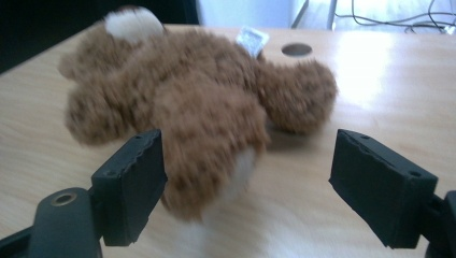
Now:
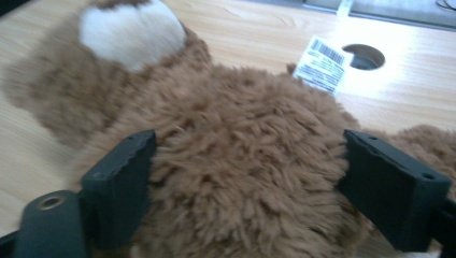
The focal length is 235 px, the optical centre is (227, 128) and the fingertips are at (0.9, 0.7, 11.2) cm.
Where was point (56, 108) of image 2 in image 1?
[92, 65]
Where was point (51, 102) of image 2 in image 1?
[89, 62]
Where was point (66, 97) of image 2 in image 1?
[97, 58]
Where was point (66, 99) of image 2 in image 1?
[97, 59]
